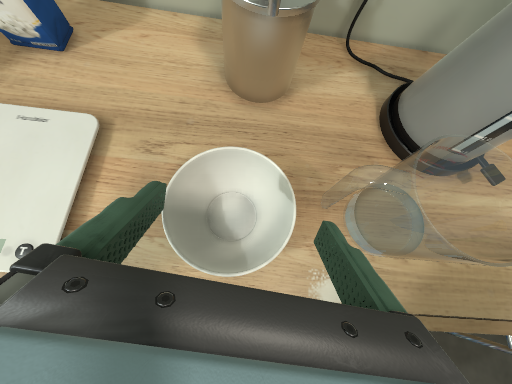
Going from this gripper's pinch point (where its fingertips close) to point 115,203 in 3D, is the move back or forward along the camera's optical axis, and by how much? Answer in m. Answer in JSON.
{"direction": "back", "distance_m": 0.048}

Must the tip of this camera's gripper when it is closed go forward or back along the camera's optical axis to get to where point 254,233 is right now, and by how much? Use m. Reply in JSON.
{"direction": "forward", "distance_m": 0.135}

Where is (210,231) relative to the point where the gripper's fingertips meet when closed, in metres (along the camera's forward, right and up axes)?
(0.133, -0.053, -0.037)

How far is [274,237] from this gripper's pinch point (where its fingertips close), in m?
0.122

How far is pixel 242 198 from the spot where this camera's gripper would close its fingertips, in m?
0.155

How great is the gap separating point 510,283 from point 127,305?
1.631ft

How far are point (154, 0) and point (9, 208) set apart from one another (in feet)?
1.373

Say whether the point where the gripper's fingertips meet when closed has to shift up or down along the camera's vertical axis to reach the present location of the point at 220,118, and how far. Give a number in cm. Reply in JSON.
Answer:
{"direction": "up", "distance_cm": 13.7}

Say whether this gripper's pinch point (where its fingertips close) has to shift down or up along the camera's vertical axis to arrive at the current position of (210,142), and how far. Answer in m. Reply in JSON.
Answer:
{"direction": "up", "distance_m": 0.094}

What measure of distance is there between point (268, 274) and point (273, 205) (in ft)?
0.304

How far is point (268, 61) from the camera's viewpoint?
0.289 metres

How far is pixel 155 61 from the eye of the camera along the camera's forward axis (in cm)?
37.3

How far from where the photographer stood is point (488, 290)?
309 mm

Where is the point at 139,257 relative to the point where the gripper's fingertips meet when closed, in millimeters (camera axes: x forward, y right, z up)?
(125, -144, -69)

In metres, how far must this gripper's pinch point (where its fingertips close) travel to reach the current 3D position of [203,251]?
0.131

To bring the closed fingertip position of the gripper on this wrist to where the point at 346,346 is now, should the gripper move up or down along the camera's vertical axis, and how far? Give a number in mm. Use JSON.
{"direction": "down", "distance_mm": 24}

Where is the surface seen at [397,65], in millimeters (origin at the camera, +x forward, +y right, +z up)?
(429, 285, 255)

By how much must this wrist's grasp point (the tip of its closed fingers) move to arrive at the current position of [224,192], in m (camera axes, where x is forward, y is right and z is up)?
(0.152, -0.037, 0.015)

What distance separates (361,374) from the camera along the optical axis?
50 millimetres

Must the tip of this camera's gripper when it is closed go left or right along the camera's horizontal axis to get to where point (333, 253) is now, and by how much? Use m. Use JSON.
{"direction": "right", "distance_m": 0.055}
